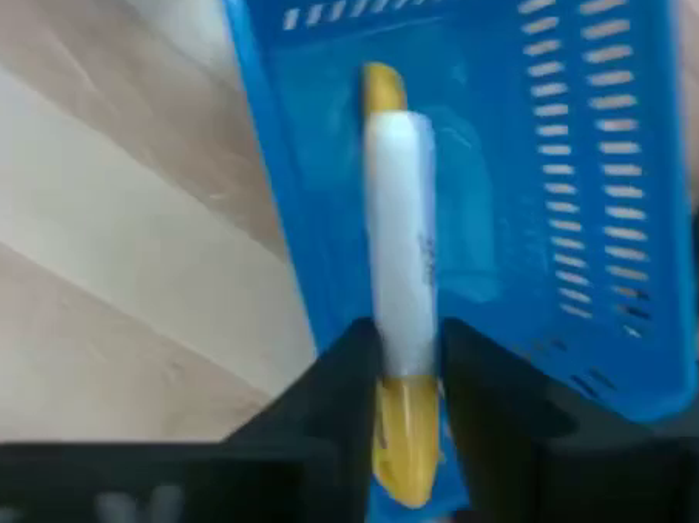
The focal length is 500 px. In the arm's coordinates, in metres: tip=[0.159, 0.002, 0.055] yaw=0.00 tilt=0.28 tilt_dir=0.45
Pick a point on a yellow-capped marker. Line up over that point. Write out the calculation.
Yellow-capped marker: at (397, 128)
Spot straight below the gripper: (408, 334)
Gap right in the image ≈ -0.005 m
Gap up in the image ≈ 0.044 m
Image right, in the arm's axes = (cos(yaw), sin(yaw)) = (cos(0.00), sin(0.00)) = (1.000, 0.000)
Image up, in the arm's axes = (-sin(yaw), cos(yaw)) = (0.000, 1.000)
Move = gap right × image right + gap up × image up = -0.005 × (1.000, 0.000) + 0.044 × (0.000, 1.000) = (-0.005, 0.044) m
Goal = tip + move = (0.159, 0.002) + (-0.005, 0.044) = (0.154, 0.046) m
Length of the move = √((-0.005)² + 0.044²) = 0.044 m
Lined up to begin with (within 0.02 m)? 0.044 ≥ 0.02, so no
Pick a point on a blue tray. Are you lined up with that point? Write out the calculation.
Blue tray: at (531, 54)
Spot straight below the gripper: (408, 334)
Gap right in the image ≈ 0.066 m
Gap up in the image ≈ 0.068 m
Image right, in the arm's axes = (cos(yaw), sin(yaw)) = (cos(0.00), sin(0.00)) = (1.000, 0.000)
Image up, in the arm's axes = (-sin(yaw), cos(yaw)) = (0.000, 1.000)
Move = gap right × image right + gap up × image up = 0.066 × (1.000, 0.000) + 0.068 × (0.000, 1.000) = (0.066, 0.068) m
Goal = tip + move = (0.159, 0.002) + (0.066, 0.068) = (0.225, 0.070) m
Length of the move = √(0.066² + 0.068²) = 0.095 m
Lined up (within 0.02 m)? 0.095 ≥ 0.02, so no
